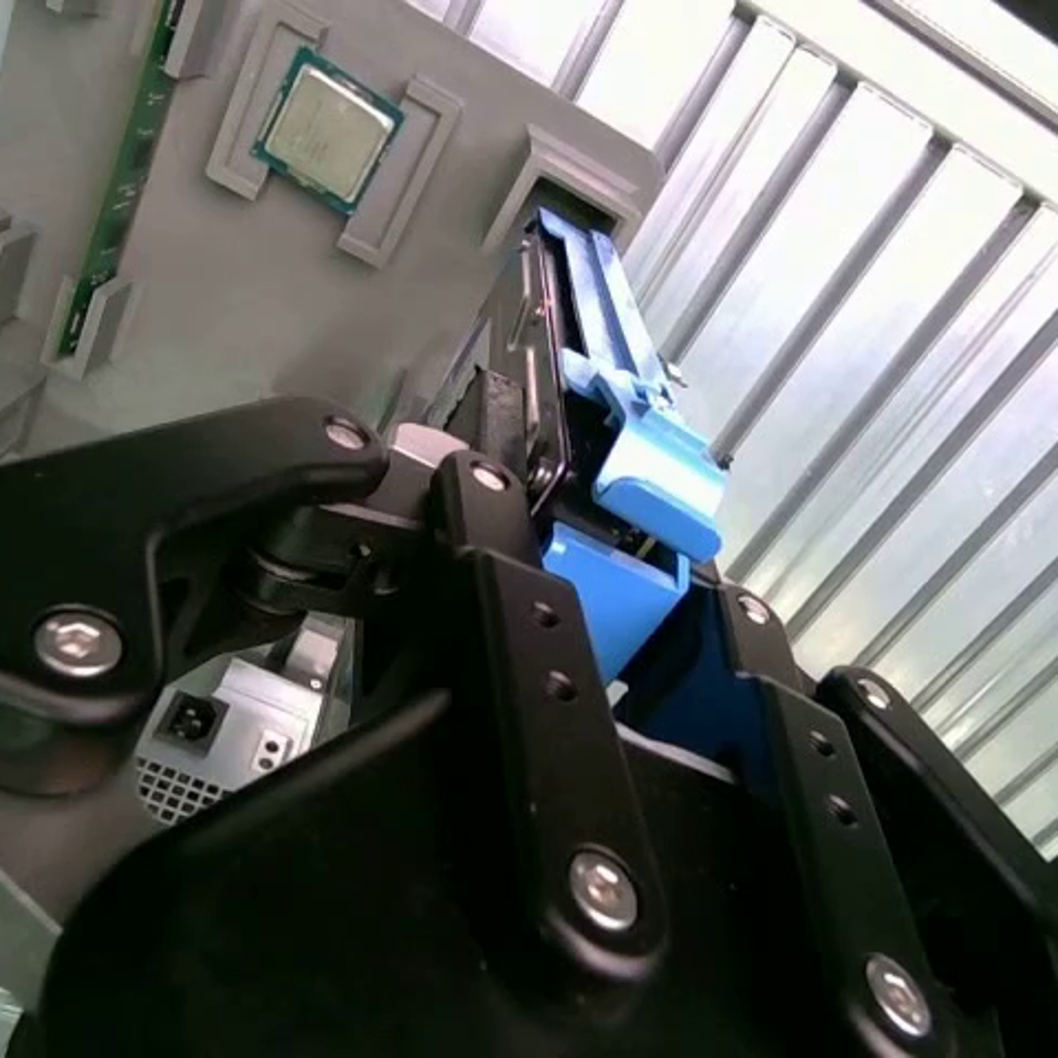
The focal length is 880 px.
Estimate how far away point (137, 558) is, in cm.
7.6
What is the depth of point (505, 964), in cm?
6.1
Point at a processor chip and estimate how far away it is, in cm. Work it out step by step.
Position in the image: (331, 126)
Endpoints: (278, 99), (378, 164)
Size in the image = sqrt((378 - 278)^2 + (164 - 99)^2) = 119 px
Physical size: about 3.6 cm
Depth = focal length * physical size / size in the image = 880 * 3.6 / 119 = 26.6 cm
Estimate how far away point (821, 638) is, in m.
0.394
